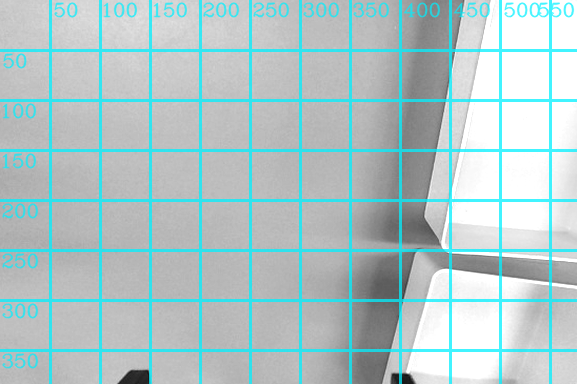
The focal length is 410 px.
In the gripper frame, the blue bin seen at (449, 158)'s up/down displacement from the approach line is 110 mm up.
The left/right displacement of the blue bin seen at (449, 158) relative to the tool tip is 186 mm right.
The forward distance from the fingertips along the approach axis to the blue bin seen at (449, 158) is 323 mm.
